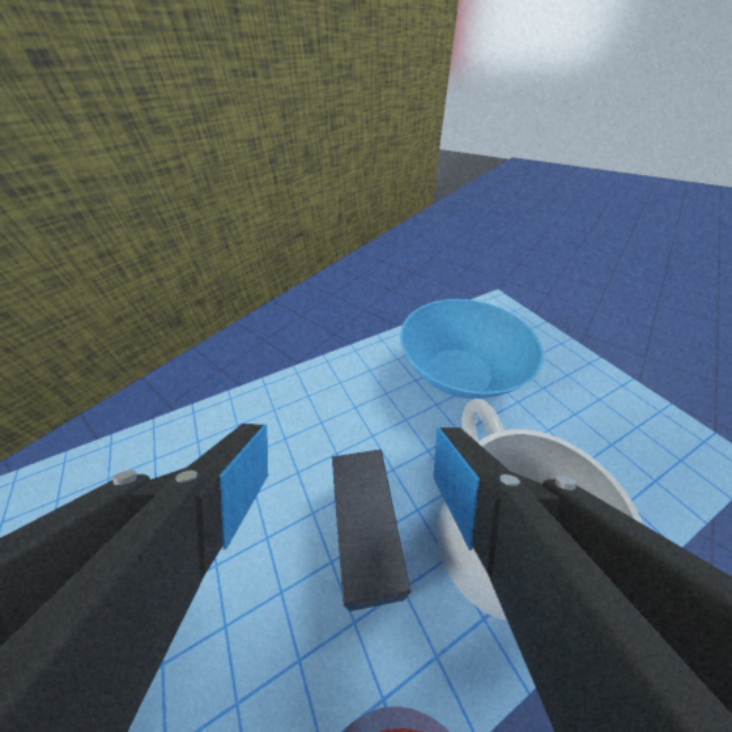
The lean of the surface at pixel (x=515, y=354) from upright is 34 deg.
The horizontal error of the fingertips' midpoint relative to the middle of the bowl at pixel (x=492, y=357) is 6.4 in.
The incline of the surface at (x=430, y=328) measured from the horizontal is 55 deg.
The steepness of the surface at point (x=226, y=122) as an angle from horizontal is 90 deg.
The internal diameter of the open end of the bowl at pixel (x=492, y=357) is 4.5 in.
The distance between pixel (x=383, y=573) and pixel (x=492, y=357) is 8.4 in.
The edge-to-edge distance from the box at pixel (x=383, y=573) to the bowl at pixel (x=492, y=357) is 2.7 in.
